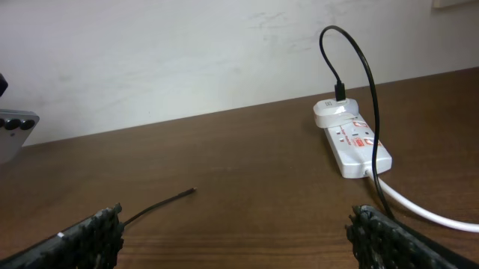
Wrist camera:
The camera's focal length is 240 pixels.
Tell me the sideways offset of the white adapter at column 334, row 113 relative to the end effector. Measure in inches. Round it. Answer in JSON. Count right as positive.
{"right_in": 6}
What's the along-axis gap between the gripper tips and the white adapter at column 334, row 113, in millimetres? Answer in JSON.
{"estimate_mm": 302}
